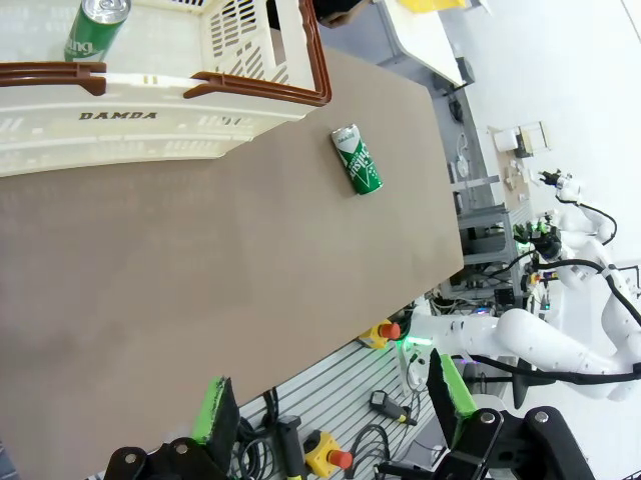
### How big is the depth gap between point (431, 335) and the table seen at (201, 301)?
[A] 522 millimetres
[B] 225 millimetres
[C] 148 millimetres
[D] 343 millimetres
[A] 522 millimetres

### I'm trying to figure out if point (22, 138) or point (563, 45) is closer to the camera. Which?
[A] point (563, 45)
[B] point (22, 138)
[B] point (22, 138)

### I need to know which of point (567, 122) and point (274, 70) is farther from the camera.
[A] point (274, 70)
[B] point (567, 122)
[B] point (567, 122)

